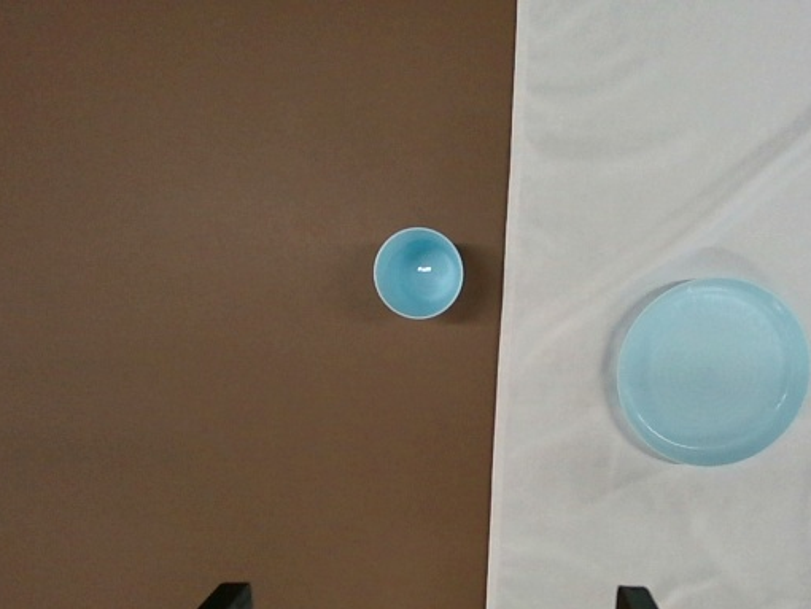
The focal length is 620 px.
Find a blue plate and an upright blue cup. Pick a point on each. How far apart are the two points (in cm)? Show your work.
Blue plate: at (714, 369), depth ≈ 60.2 cm
Upright blue cup: at (417, 271), depth ≈ 59.9 cm
Offset across the image ≈ 30.6 cm
Depth offset = 60.2 − 59.9 = 0.3 cm
Total distance = √(offset across the image² + depth offset²) = √(30.6² + 0.3²) = 30.6 cm
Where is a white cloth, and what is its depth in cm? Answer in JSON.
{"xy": [721, 126], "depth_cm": 56.9}
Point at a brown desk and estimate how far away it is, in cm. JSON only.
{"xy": [197, 317], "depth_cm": 62.0}
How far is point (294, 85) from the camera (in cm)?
57.9
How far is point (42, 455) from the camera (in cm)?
65.1
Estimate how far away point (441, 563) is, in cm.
65.3
